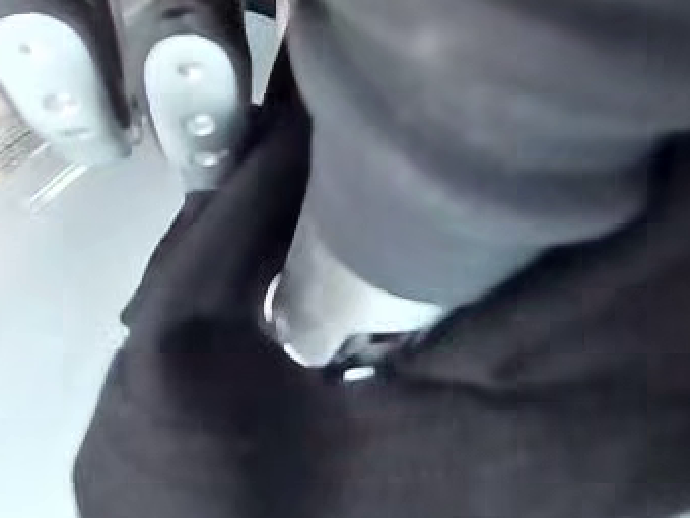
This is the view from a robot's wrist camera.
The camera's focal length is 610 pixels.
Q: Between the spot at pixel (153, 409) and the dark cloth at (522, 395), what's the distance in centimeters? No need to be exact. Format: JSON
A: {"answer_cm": 4}
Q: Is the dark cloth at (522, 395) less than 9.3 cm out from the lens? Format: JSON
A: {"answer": true}
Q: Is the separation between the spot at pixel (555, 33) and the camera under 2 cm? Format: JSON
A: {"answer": false}
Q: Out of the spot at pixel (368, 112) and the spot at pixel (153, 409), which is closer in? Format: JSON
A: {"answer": "spot at pixel (368, 112)"}
